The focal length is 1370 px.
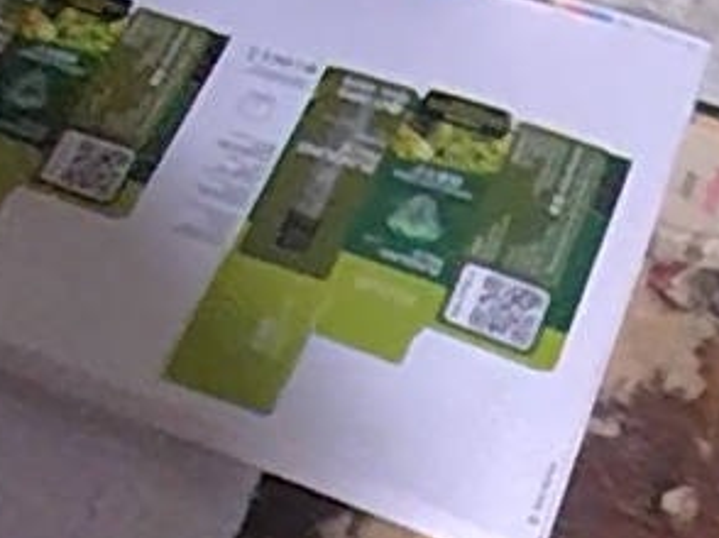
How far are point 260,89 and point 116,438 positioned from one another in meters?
0.17

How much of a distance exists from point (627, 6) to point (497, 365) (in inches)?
7.45

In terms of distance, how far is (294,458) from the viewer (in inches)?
21.04

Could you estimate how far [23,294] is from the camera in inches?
22.00

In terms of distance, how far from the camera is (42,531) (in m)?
0.54

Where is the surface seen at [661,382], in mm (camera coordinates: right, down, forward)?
(122, 46, 577)

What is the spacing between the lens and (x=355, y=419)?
0.54m

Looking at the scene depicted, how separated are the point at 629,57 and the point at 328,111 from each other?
138mm

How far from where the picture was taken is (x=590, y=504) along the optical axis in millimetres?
554

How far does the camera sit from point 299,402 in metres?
0.54

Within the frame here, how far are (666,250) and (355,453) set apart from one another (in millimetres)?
175

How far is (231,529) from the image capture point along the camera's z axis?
54.1 cm

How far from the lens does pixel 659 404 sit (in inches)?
22.58

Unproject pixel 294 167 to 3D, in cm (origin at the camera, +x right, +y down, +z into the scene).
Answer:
(-2.8, -4.4, 59.1)

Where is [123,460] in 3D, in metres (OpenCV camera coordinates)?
(-0.093, 0.076, 0.539)

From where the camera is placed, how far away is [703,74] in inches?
25.11

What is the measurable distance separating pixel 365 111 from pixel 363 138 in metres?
0.01

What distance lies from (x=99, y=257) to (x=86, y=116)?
7.3 cm
